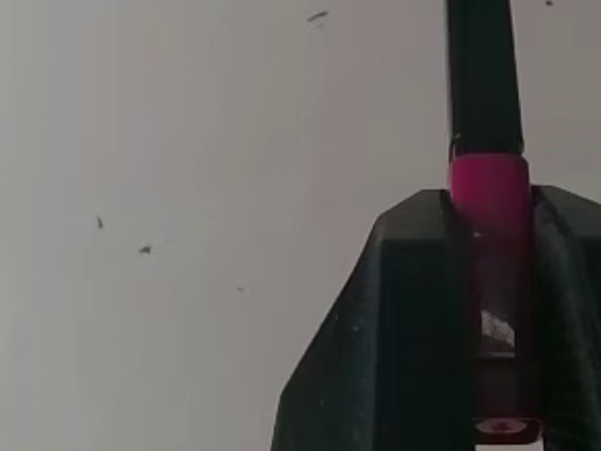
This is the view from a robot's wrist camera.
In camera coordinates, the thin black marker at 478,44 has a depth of 10.1 cm.
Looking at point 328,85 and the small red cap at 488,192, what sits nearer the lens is the small red cap at 488,192.
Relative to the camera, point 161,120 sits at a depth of 22.4 cm.
